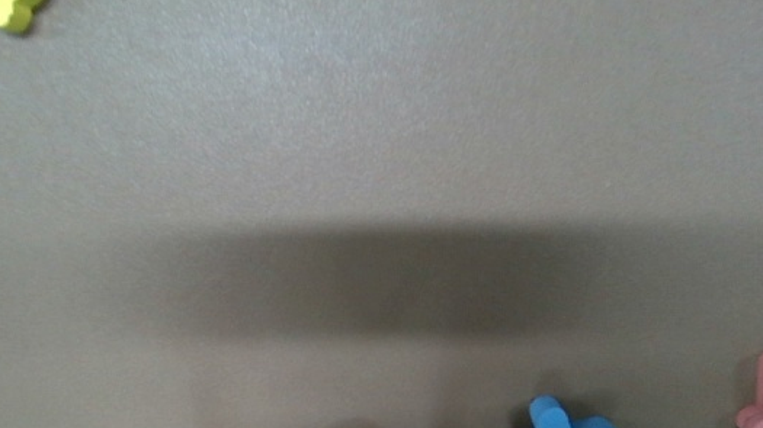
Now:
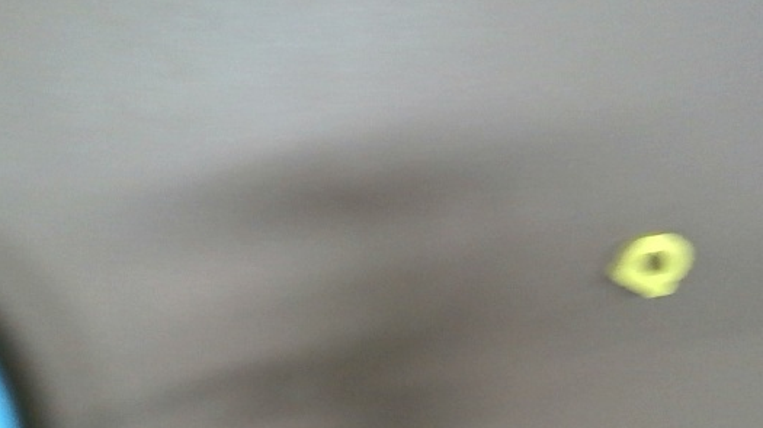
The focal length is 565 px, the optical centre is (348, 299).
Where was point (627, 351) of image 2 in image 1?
[3, 156]
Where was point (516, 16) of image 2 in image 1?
out of view
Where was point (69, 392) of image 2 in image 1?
out of view
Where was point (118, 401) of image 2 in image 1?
out of view
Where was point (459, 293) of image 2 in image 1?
out of view
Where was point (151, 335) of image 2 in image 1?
out of view
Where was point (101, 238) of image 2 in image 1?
out of view
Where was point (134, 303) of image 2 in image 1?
out of view
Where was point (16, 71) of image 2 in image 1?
out of view
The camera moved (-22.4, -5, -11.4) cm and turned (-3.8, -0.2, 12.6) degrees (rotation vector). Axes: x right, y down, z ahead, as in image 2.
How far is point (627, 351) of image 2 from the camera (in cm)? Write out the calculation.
Same point in image 1: (3, 156)
Lens distortion: small
Corrected for the turn = (3, 156) rotated by (3.8, 0.2, -12.6) degrees = (-27, 196)
Disparity in x = -27 - 627 = -654 px
Pixels from centre = -27 - 348 = -375 px
Depth = (focal length · move right - pixels from centre · move ahead) / disparity = (565 · (-22.4) - (-375) · (-11.4)) / (-654) = (-12656 - 4275) / (-654) = -16931 / (-654) = 25.9 cm
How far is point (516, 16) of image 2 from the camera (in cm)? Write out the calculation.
Same point in image 1: out of view, so can't triangulate
Depth by eye ≈ 21.2 cm
